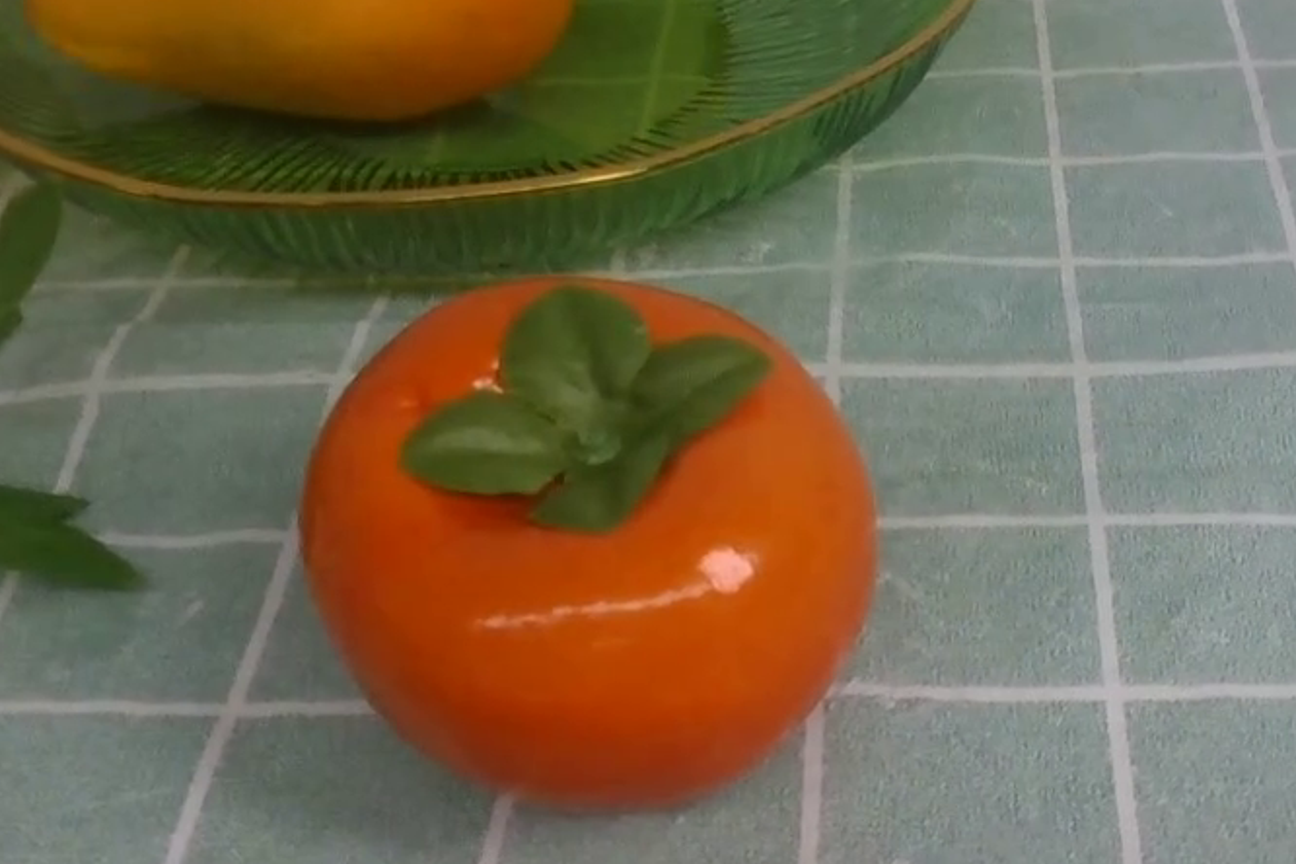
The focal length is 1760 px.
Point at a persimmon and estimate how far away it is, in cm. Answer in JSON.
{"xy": [586, 518], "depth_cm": 24.2}
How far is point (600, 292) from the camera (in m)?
0.27
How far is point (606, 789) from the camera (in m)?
0.25
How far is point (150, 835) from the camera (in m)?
0.28
